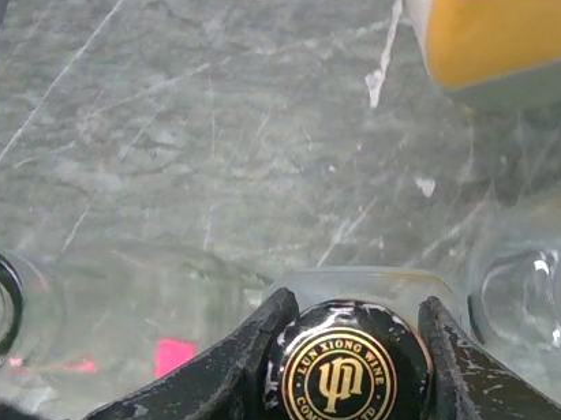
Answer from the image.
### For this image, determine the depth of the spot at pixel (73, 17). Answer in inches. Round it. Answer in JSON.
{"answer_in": 18}

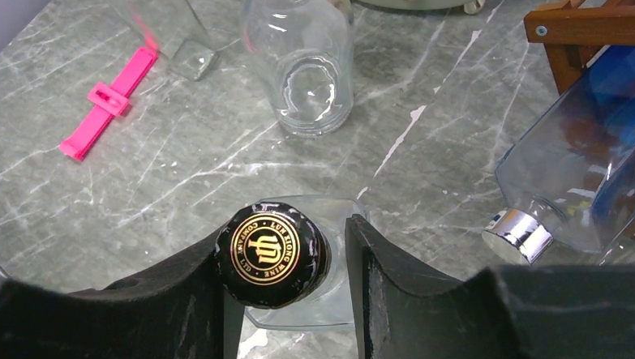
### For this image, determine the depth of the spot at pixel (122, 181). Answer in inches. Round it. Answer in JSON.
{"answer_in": 16}

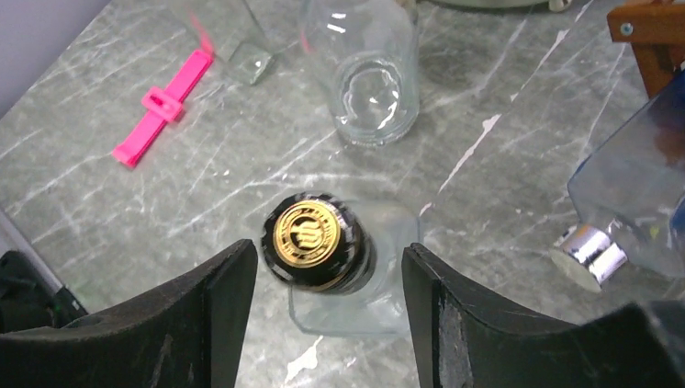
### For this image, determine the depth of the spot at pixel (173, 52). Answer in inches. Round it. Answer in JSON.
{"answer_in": 20}

